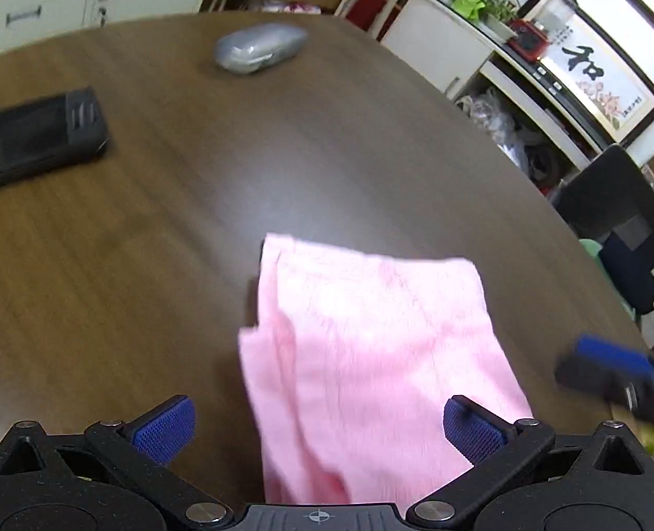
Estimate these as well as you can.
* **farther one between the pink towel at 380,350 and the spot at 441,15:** spot at 441,15
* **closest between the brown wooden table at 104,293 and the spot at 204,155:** brown wooden table at 104,293
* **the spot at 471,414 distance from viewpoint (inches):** 4.2
